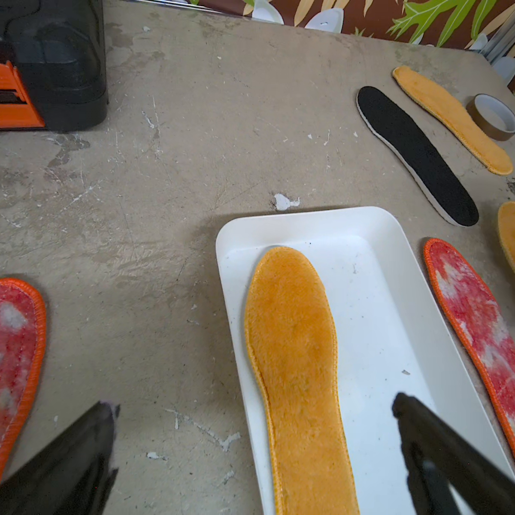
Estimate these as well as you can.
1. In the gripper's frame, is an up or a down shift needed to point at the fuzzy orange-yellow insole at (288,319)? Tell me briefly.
Go down.
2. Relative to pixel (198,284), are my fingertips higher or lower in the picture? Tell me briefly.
The fingertips are lower in the picture.
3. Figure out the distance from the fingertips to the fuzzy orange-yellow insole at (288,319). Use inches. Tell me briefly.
It's 6.0 inches.
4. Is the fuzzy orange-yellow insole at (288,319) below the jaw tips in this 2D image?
No.
